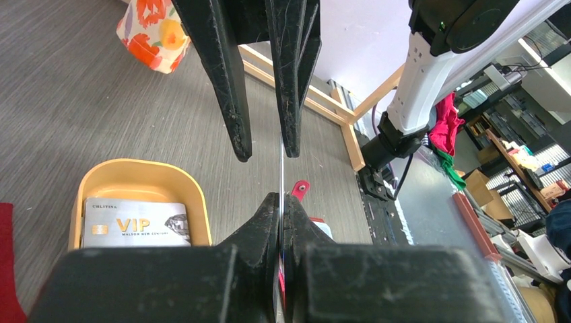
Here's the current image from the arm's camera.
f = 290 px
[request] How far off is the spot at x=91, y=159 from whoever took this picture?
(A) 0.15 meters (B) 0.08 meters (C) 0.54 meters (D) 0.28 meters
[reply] (D) 0.28 meters
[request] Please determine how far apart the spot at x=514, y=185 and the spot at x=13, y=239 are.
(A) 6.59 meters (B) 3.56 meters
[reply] (B) 3.56 meters
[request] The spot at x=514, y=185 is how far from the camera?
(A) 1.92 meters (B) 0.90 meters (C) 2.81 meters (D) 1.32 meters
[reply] (C) 2.81 meters
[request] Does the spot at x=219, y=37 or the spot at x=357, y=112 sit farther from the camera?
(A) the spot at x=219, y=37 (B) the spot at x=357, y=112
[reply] (B) the spot at x=357, y=112
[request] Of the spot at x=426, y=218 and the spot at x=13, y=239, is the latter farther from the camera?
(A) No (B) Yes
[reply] (A) No
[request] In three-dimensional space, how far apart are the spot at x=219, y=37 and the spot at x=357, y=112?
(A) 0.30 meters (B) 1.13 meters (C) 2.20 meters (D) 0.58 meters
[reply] (D) 0.58 meters
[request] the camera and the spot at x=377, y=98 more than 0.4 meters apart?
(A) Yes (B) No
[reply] (A) Yes
